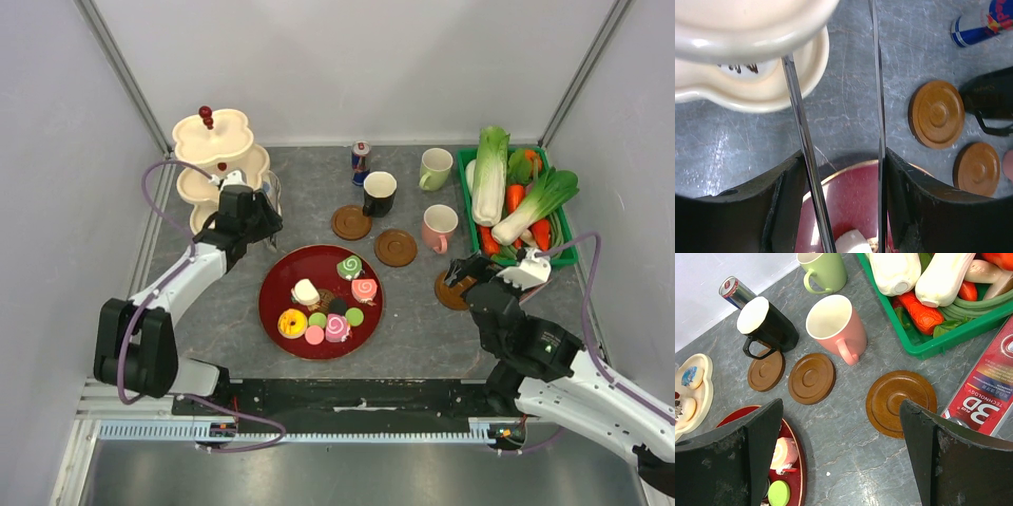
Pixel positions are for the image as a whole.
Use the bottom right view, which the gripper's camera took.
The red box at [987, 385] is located 21 cm from the end effector's fingertips.
